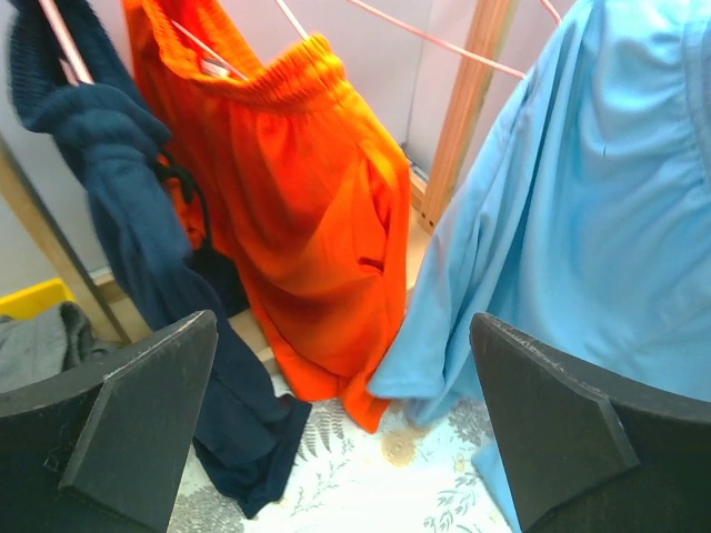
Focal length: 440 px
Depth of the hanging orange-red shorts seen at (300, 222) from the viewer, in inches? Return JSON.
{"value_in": 14.8}

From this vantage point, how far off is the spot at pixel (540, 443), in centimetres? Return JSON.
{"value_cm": 9.8}

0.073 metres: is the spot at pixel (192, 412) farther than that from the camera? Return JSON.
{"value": true}

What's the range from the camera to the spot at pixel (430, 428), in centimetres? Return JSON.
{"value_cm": 56.0}

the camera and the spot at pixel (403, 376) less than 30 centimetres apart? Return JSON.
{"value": false}

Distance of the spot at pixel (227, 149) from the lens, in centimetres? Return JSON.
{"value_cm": 43.0}

